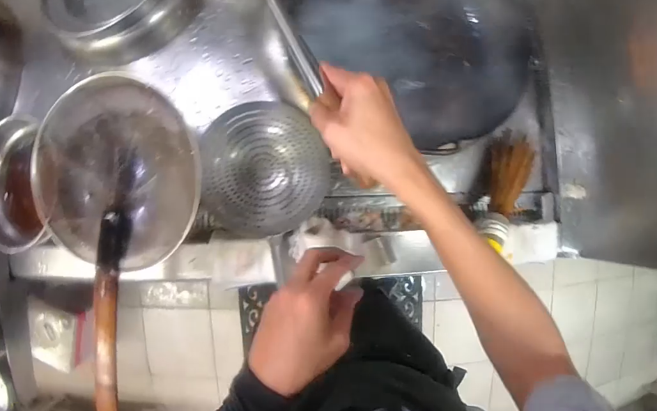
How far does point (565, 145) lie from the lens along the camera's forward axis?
76.3 centimetres

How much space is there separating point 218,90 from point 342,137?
0.516 m

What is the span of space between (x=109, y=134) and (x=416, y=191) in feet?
1.578

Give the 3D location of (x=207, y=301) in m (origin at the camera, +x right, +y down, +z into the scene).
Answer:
(-0.497, 0.390, 1.518)

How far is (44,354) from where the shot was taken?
3.708ft

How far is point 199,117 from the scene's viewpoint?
775 millimetres

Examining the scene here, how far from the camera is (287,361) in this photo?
320 millimetres

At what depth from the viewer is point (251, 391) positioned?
0.327 m

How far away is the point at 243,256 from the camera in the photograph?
703mm

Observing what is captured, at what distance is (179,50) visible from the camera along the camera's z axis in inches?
29.95

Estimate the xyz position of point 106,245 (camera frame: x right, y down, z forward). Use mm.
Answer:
(-341, 59, 532)

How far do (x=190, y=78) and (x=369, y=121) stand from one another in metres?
0.562

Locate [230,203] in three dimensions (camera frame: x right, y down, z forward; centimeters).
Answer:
(-18.2, -0.5, 72.0)

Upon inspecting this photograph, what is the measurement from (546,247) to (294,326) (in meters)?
0.655

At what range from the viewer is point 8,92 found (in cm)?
68.9

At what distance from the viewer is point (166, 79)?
761mm

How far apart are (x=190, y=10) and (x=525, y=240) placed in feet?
2.750
